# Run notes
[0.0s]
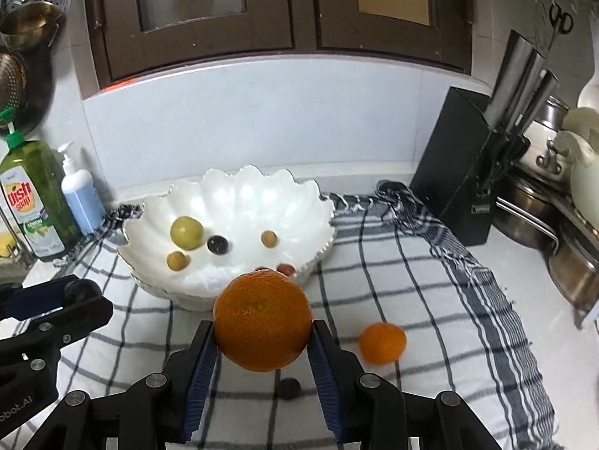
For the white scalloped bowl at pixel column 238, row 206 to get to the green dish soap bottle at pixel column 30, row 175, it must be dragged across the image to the left.
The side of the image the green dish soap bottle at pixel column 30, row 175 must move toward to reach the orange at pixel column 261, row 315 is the right.
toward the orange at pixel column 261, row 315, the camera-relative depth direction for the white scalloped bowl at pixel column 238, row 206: closer
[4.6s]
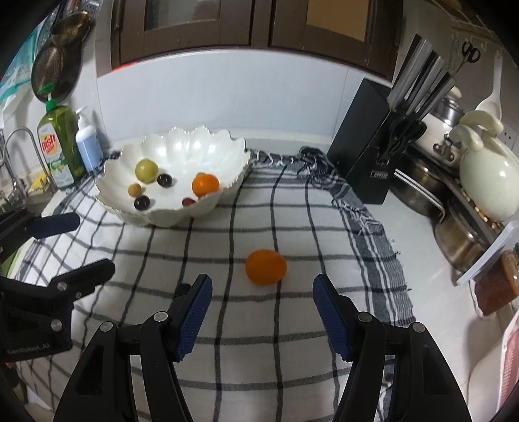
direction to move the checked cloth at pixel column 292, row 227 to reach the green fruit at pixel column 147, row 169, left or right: left
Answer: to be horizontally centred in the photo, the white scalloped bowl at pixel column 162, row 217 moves right.
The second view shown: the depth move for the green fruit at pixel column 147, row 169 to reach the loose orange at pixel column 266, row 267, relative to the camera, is closer
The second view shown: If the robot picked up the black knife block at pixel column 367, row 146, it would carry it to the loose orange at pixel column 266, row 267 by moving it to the left in the frame.
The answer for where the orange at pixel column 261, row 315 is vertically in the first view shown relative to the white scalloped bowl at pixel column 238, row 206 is down.
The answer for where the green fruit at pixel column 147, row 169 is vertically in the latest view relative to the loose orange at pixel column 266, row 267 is up.
